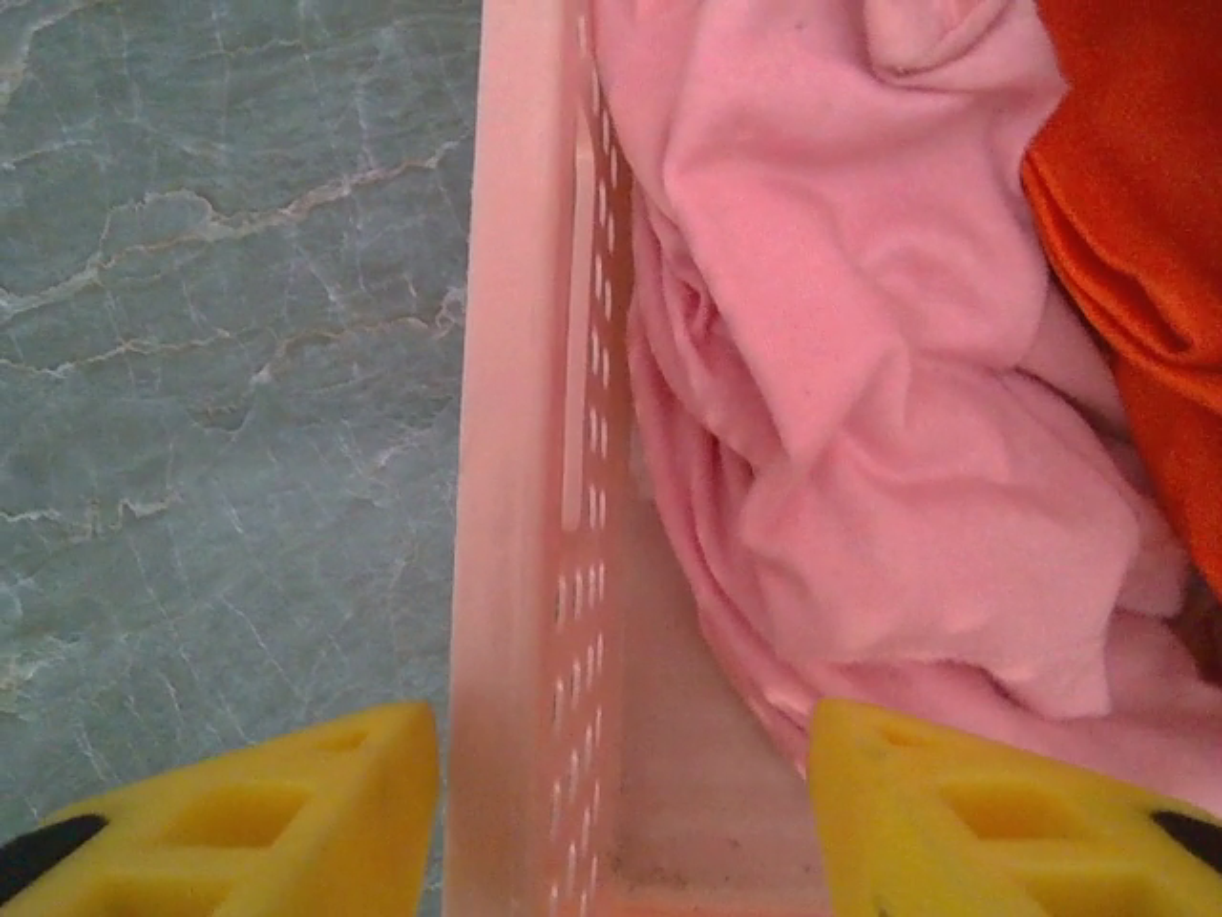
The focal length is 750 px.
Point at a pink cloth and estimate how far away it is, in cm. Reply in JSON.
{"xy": [909, 516], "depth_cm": 12.3}
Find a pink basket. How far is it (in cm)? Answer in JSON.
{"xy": [617, 784], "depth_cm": 17.0}
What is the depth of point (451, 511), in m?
0.181
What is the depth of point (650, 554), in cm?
17.6
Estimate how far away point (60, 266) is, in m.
0.192
